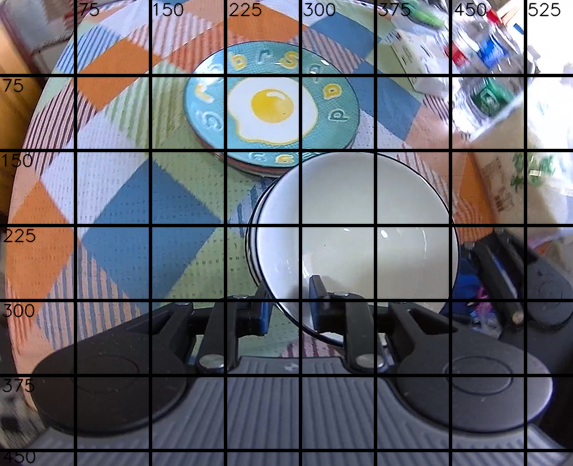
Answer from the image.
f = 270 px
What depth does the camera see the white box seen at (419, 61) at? Roughly 0.361m.
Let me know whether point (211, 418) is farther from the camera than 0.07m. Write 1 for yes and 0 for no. 0
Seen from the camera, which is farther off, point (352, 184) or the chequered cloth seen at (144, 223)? The chequered cloth seen at (144, 223).
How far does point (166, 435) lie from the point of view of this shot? Roughly 0.034m.
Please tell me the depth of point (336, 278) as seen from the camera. Roughly 0.154m.
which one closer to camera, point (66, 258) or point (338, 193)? Point (338, 193).
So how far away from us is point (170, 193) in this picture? Roughly 0.262m.
